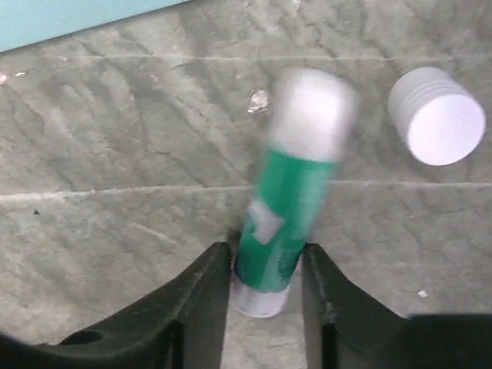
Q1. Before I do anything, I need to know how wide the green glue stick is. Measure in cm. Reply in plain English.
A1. 2.0cm wide.

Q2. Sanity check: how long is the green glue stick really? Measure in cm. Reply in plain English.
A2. around 7.8cm

